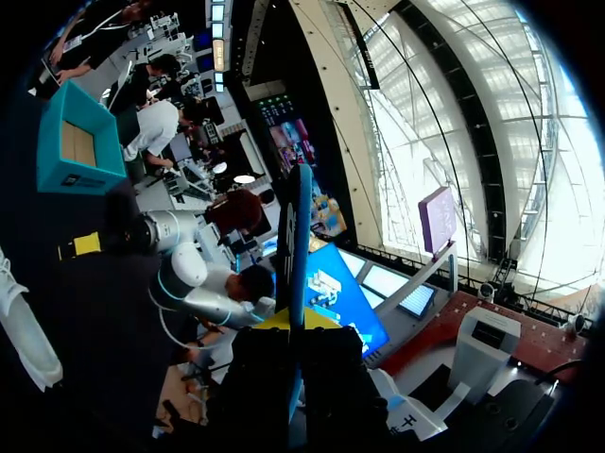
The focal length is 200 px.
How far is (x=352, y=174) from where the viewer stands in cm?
612.5

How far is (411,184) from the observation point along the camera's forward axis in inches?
188.41

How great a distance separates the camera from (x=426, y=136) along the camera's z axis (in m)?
3.745

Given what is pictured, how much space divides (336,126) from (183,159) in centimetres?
513.0

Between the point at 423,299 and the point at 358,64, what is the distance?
21.128ft

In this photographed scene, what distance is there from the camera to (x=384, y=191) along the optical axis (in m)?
5.769

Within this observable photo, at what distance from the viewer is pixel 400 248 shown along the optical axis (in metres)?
5.481

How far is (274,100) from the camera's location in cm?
625.3

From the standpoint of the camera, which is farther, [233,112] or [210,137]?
[233,112]

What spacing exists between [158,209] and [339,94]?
19.382 ft

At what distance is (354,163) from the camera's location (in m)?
6.019

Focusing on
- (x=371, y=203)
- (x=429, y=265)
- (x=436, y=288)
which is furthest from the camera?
(x=371, y=203)

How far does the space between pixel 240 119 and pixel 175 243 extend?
7.965 m

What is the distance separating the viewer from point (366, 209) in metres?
6.509

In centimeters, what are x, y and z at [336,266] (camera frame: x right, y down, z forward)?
(29.8, 30.0, 165.1)

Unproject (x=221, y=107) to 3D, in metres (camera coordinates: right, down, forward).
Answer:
(-3.144, -4.943, 6.396)

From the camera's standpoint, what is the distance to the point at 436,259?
1982 mm

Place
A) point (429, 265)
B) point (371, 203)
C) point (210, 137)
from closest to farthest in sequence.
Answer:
point (429, 265), point (210, 137), point (371, 203)

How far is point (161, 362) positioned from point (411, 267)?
5054mm

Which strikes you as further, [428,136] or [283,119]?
[283,119]

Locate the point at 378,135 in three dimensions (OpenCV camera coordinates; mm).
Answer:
(2351, -2895, 5223)

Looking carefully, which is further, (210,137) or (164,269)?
(210,137)

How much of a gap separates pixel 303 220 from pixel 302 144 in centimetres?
740.9
